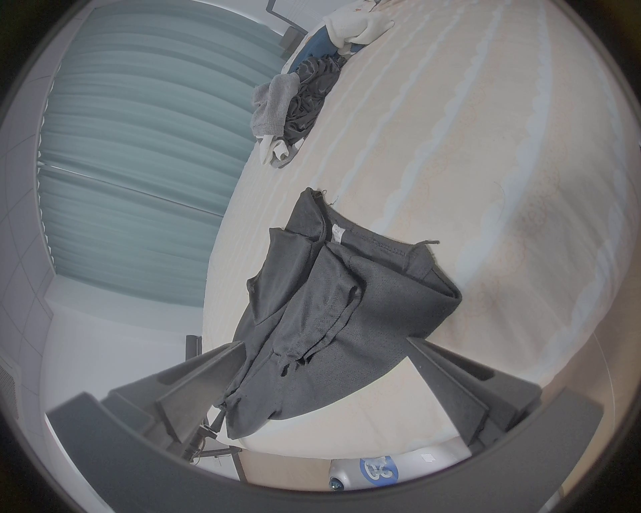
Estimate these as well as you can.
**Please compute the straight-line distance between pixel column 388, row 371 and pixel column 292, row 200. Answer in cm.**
28.0 centimeters.

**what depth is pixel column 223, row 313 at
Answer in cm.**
55.6 centimeters.

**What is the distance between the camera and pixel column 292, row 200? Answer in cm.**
29.5 centimeters.

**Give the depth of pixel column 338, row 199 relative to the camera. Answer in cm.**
19.9 centimeters.

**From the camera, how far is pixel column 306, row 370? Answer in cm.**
16.1 centimeters.

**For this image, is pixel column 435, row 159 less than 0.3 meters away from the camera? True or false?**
True.

